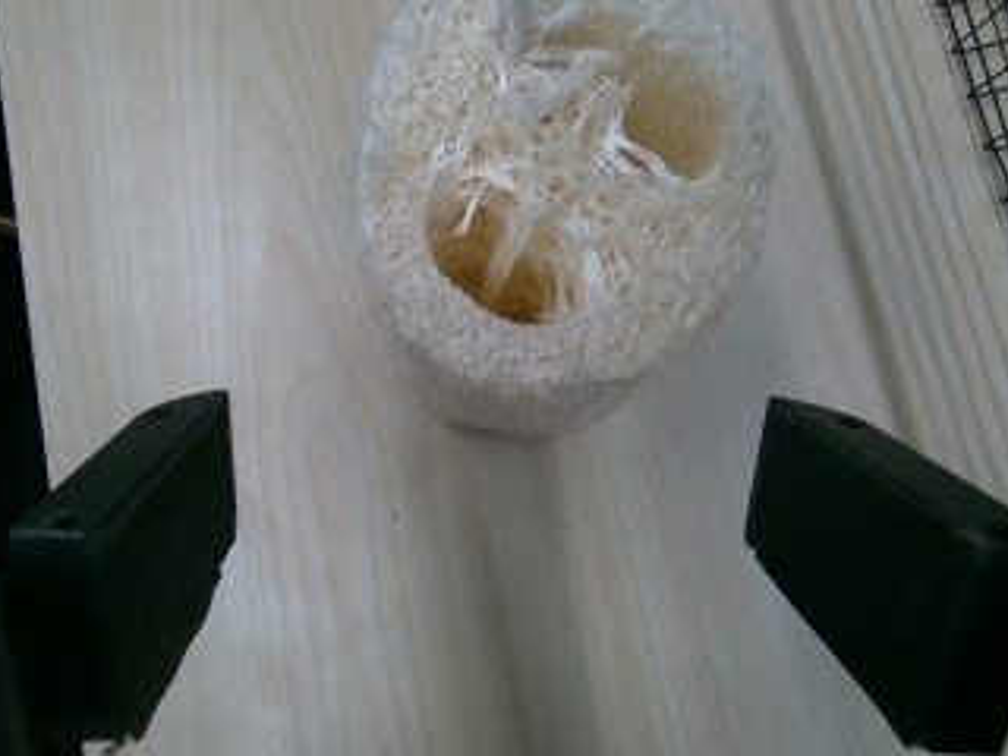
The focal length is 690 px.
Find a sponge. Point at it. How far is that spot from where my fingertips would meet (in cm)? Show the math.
Where the fingertips would meet: pixel (478, 417), depth ≈ 11.2 cm
Sponge: pixel (568, 222), depth ≈ 9.2 cm
Forward = object depth - fingertip depth = 9.2 - 11.2 = -2.0 cm
Right of the fingertips ≈ 1.1 cm
Down from the fingertips ≈ -2.8 cm
Distance = sqrt(forward^2 + right^2 + down^2) = sqrt((-2.0)^2 + 1.1^2 + (-2.8)^2) = 3.6 cm
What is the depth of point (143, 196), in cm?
18.0
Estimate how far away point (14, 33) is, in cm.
18.9
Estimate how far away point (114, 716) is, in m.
0.066
